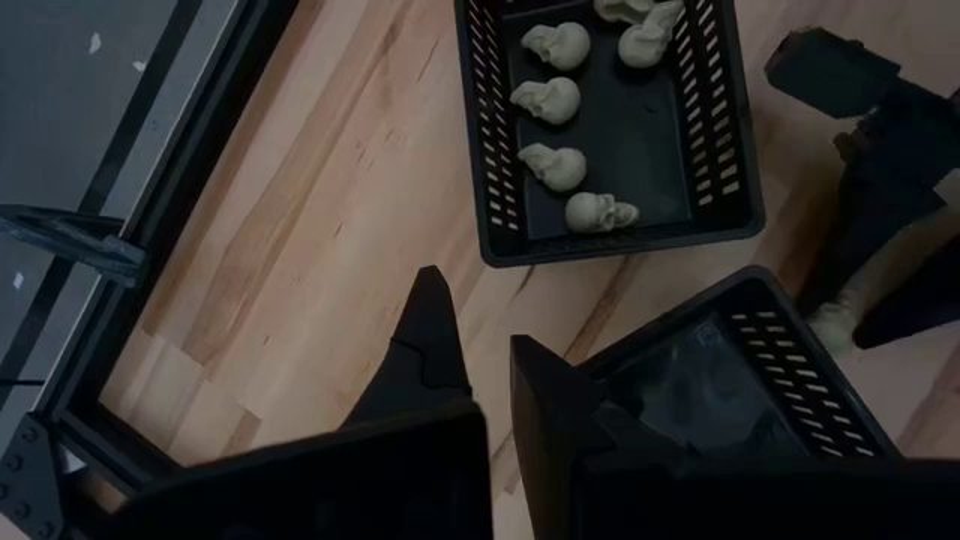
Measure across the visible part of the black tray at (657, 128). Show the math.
Actual span ≈ 11.4 cm
Edge pixels: (468, 134), (747, 105)
Span in the image = √((747 - 468)² + (134 - 105)²) = 281 px
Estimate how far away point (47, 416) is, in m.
0.30
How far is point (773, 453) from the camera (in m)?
0.23
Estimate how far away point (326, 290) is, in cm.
28.3
